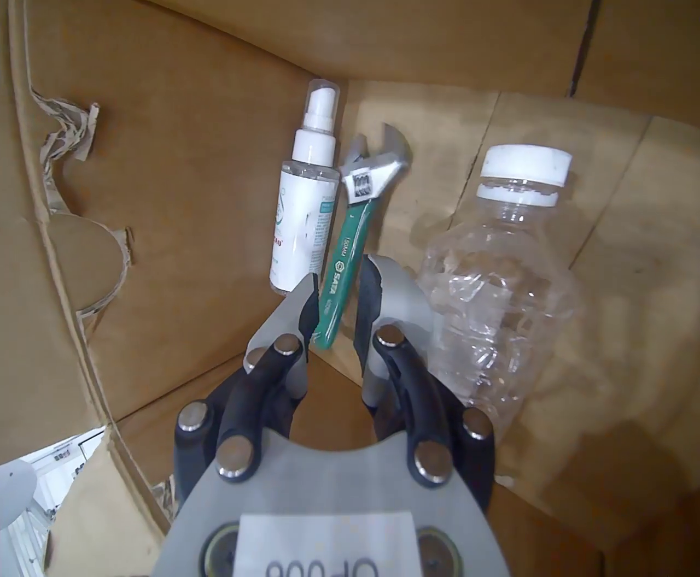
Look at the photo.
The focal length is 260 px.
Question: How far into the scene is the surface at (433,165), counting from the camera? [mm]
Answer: 146mm

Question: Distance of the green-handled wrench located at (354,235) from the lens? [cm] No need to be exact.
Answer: 17cm

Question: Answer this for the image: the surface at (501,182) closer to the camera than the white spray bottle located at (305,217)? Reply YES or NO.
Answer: YES

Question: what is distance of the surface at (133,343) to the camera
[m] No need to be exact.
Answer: 0.15m

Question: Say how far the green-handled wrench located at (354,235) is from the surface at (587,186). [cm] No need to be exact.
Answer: 12cm

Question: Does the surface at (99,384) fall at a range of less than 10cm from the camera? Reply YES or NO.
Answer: NO

